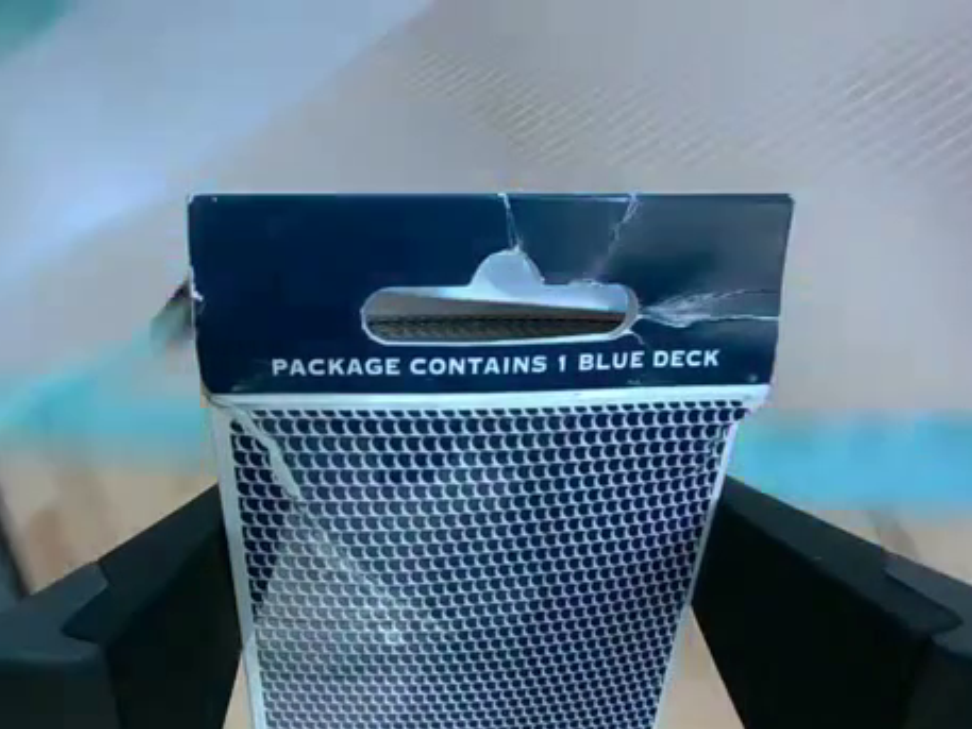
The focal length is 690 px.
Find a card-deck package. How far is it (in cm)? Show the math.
Pixel: (479, 489)
Opposite edges: (222, 479), (724, 479)
Size in pixels = 724 − 222 = 502 px
Real size ≈ 6.0 cm
Depth = focal length × real size / size in pixels = 690 × 6.0 / 502 = 8.2 cm
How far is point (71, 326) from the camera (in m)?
0.32
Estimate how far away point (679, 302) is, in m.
0.07
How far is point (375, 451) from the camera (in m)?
0.08
